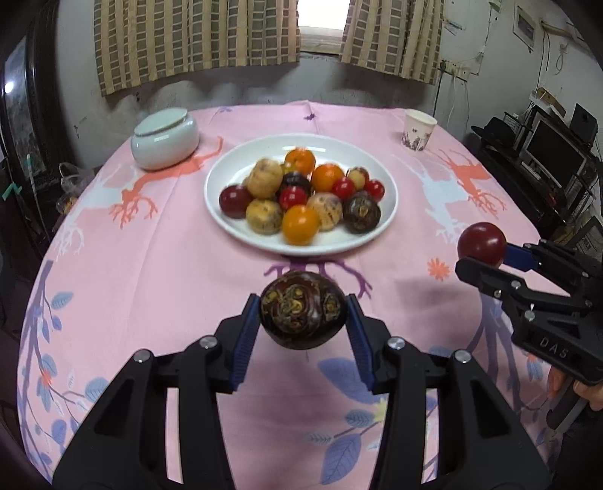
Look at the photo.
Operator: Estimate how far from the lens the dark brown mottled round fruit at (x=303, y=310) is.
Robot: 103 mm
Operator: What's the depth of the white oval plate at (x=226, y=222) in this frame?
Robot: 249 mm
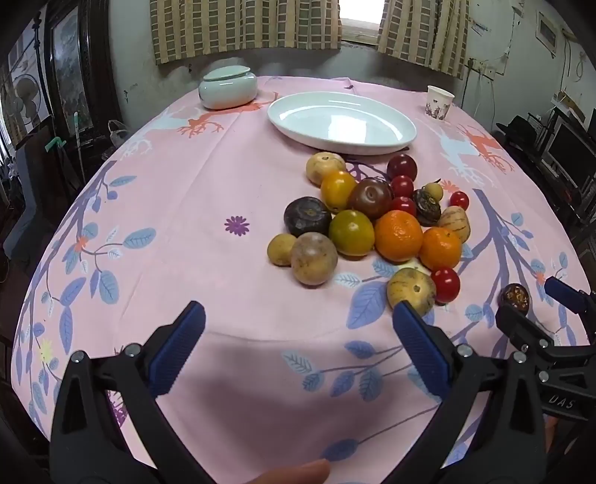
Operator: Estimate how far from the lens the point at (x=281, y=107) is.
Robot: 376 mm
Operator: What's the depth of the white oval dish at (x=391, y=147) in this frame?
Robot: 277 mm
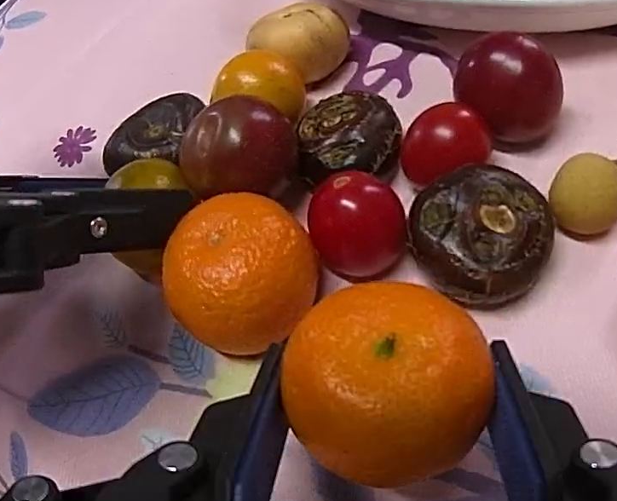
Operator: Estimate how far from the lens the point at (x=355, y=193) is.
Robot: 151 mm
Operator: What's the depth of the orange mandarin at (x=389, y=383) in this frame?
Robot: 91 mm
